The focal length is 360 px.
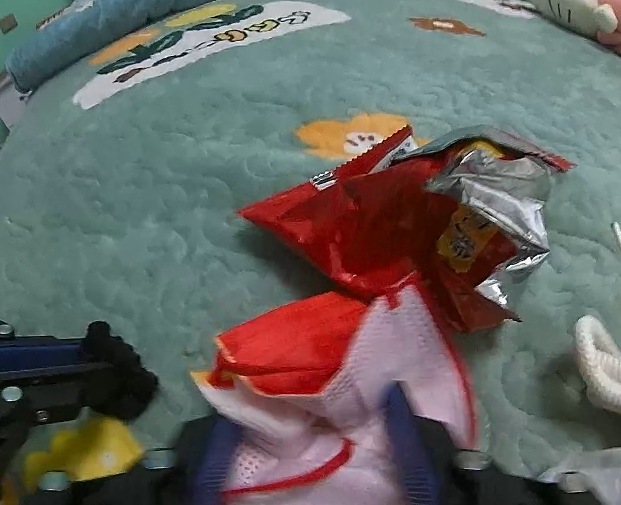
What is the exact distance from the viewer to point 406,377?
0.348ft

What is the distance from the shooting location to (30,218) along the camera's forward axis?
21.2 centimetres

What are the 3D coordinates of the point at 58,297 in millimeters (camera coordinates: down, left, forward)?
(20, 136, 162)

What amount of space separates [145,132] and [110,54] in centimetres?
34.7

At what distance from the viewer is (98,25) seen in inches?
18.17

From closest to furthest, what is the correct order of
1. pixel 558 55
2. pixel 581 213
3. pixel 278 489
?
pixel 278 489
pixel 581 213
pixel 558 55

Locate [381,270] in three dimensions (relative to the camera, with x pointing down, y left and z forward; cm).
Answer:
(0.6, -2.4, 12.0)

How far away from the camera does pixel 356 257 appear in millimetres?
122

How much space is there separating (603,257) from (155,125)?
295 millimetres

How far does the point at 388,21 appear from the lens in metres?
0.356

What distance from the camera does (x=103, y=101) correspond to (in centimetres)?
30.8

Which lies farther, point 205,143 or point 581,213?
point 205,143

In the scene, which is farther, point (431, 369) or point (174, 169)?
point (174, 169)

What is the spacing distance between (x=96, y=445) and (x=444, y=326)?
142 mm

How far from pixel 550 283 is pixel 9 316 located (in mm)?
286

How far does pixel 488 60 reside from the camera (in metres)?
0.275

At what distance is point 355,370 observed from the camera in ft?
0.324
